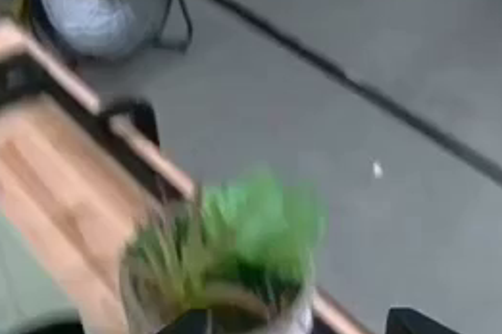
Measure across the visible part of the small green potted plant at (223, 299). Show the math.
Physical size ≈ 12.2 cm
Opposite edges: (121, 288), (310, 310)
Size in pixels = sqrt((310 - 121)^2 + (310 - 288)^2) = 190 px
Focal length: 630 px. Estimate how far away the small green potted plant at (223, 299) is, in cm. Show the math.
Distance = focal length * physical size / size in pixels = 630 * 12.2 / 190 = 40.5 cm
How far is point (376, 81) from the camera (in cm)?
228.9
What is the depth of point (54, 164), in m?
0.66
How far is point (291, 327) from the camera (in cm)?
39.6
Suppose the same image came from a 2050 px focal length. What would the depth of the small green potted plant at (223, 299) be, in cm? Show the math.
Distance = focal length * physical size / size in pixels = 2050 * 12.2 / 190 = 131.6 cm
